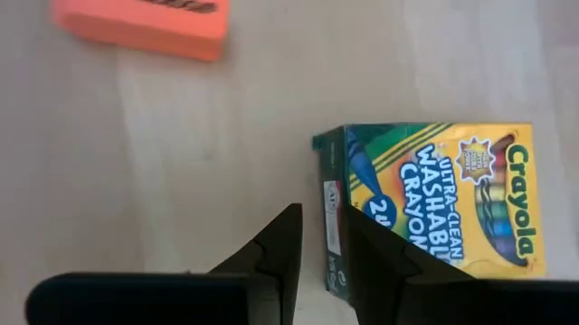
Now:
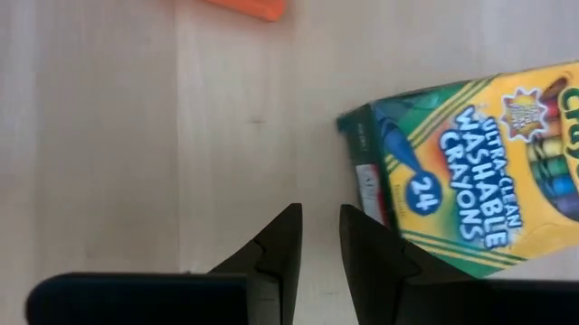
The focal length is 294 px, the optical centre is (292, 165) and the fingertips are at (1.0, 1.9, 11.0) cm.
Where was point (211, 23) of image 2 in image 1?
[150, 68]
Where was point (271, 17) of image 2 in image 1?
[209, 59]
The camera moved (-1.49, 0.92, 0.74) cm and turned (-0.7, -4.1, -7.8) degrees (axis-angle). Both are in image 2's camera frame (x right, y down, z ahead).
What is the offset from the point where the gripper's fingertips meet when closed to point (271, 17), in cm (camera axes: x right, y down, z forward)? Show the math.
In image 1: (209, 59)
Lens distortion: small
Without the rotation = (209, 59) rotated by (0.7, 4.1, 7.8) degrees = (246, 48)
Parallax in y = 48 - 17 = 31 px
Pixels from centre = 48 - 165 = -117 px
Depth = (focal length * move down - pixels from centre * move ahead) / parallax = (294 * 0.92 - (-117) * 0.74) / 31 = (270.48 - (-86.58)) / 31 = 357.06 / 31 = 11.5 cm
Right of the camera = (x - centre x) * depth / focal length = (271 - 292) * 11.5 / 294 = -0.8 cm
Down from the camera = (y - centre y) * depth / focal length = (17 - 165) * 11.5 / 294 = -5.8 cm
From the fingertips = (right, down, depth) - fingertips = (-0.8, -5.8, 11.5) - (1.0, 1.9, 11.0) = (-1.8, -7.7, 0.5) cm
Between the fingers? no
